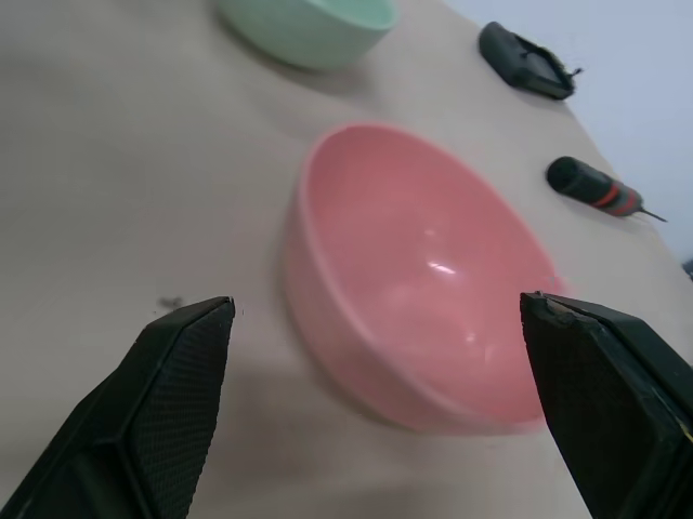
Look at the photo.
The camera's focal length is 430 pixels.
Check whether the distance from the camera to the spot at pixel (288, 92) is below 11 centimeters.
no
What distance is the spot at pixel (606, 223) from the camera at? Answer in cm.
about 49.7 centimeters
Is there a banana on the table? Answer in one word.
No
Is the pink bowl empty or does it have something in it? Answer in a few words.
It is empty
Compare the pink bowl at (422, 281) with the spot at pixel (630, 387): which one is closer to the camera?
the spot at pixel (630, 387)
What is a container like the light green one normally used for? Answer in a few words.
Holding or serving food
